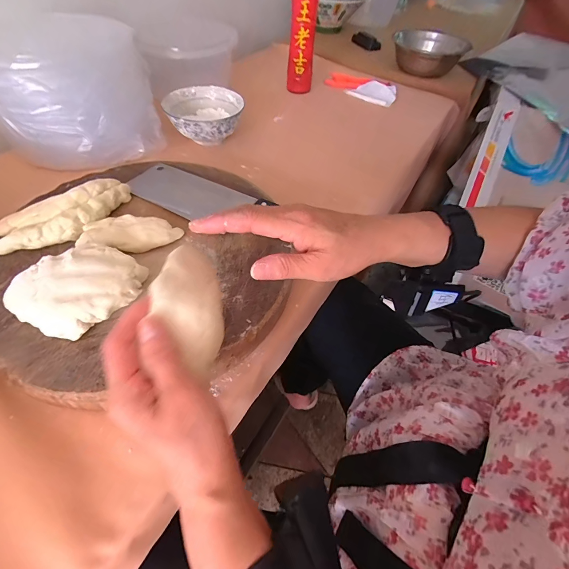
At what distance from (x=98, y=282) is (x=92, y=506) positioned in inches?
7.34

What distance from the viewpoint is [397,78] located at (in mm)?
850

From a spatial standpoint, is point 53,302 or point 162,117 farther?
point 162,117

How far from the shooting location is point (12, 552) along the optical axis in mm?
220

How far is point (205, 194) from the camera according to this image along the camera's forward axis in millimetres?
427

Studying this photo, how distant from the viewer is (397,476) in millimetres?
268

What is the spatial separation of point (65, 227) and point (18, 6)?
90.7 centimetres

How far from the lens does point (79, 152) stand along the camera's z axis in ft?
1.609

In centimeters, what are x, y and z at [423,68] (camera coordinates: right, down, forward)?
(37.0, -57.5, 81.0)

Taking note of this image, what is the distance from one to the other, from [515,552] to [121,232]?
0.421 metres

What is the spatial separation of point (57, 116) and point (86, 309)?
1.155 ft

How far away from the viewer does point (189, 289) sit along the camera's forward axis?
230 millimetres

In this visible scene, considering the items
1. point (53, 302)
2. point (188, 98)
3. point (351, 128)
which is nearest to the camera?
point (53, 302)

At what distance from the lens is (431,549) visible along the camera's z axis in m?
0.224

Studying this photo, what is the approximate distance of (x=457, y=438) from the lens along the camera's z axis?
0.869 ft

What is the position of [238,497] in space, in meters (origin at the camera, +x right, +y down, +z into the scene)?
(-0.029, 0.132, 0.189)

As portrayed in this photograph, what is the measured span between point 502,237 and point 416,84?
785mm

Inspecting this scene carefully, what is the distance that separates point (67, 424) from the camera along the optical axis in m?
0.274

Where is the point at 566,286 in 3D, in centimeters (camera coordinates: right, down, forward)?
(21.5, 0.2, 23.3)

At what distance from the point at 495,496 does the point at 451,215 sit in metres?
0.213

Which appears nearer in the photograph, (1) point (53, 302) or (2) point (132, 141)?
(1) point (53, 302)

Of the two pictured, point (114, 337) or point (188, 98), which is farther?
point (188, 98)

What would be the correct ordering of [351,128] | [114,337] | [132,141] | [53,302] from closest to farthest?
[114,337] → [53,302] → [132,141] → [351,128]
